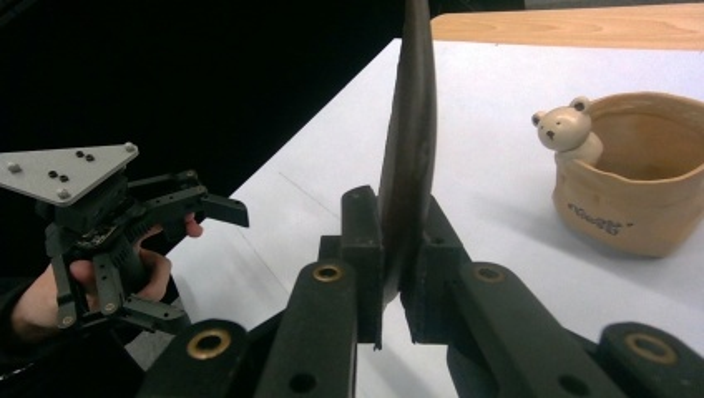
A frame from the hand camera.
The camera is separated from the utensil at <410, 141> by 7.3 cm.
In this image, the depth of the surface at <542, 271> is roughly 25.7 cm.
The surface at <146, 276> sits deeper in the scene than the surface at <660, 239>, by 10.5 cm.
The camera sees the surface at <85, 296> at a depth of 24.0 cm.
